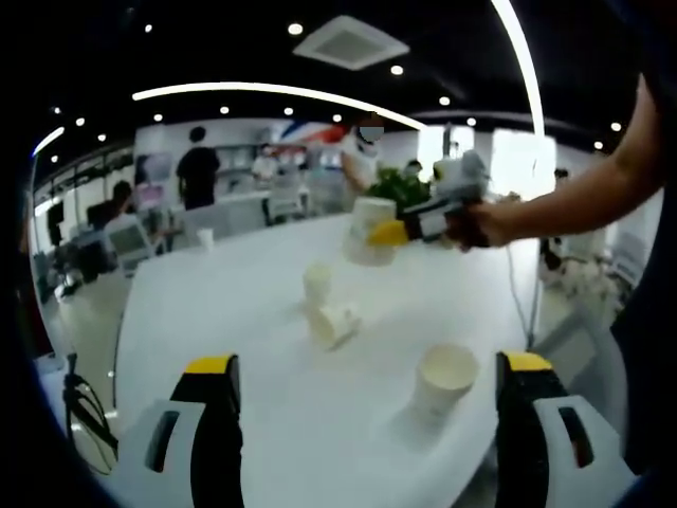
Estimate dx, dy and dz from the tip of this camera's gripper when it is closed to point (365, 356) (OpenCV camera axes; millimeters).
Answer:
(11, 113, 237)

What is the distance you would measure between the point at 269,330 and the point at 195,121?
604.1 cm

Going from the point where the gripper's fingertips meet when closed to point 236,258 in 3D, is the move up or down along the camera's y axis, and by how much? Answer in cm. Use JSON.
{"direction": "up", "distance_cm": 5.5}

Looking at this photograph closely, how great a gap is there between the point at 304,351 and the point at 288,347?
0.03 meters

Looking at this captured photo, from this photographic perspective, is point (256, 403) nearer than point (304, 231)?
Yes

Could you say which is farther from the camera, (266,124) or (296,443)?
(266,124)

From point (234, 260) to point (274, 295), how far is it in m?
0.33

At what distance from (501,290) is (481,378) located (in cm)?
36.1

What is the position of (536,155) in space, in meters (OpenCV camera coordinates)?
(4.505, -2.684, 3.993)

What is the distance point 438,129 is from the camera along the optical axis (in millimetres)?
5781

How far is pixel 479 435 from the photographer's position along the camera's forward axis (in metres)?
0.20

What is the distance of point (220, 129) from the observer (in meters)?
4.15

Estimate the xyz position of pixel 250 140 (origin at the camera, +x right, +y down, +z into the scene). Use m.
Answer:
(-2.958, -3.200, 4.897)

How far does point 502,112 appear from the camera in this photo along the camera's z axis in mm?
3880

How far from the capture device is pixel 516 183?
15.128ft

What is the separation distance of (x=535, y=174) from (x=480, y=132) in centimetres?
189.7

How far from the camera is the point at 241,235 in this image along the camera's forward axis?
41.39 inches

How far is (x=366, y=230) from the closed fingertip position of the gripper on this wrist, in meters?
0.20

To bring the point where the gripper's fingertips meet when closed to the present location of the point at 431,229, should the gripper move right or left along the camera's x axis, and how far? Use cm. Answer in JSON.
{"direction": "right", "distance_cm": 9.4}

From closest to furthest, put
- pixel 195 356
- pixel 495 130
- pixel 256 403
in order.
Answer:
pixel 256 403 < pixel 195 356 < pixel 495 130

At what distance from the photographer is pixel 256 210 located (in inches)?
47.26

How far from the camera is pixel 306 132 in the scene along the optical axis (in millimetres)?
6072

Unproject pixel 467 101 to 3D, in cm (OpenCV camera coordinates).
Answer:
(264.8, -396.0, 413.7)

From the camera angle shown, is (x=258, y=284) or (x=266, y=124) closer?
(x=258, y=284)

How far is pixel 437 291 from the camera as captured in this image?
0.57 meters

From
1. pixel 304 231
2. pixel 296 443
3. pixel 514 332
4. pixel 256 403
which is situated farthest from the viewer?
pixel 304 231

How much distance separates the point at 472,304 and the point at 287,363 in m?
0.44
